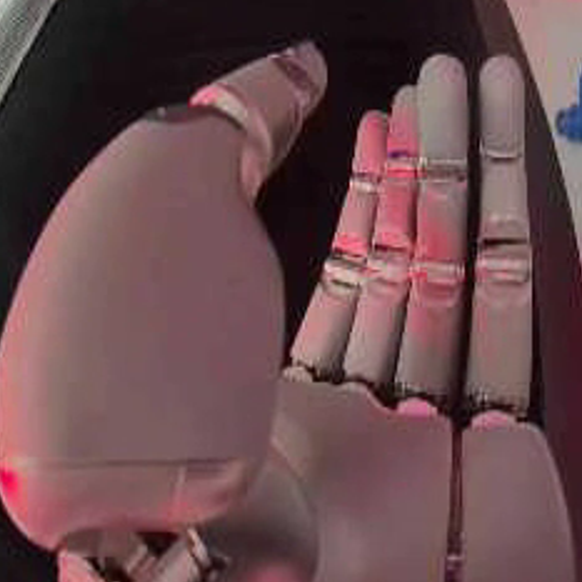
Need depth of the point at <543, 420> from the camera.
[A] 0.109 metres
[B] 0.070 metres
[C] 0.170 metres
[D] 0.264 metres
D
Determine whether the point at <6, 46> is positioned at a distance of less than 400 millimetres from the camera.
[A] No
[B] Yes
A
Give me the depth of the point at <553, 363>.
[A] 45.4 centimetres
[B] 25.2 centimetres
B
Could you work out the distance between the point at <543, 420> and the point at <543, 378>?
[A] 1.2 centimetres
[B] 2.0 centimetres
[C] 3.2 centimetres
C
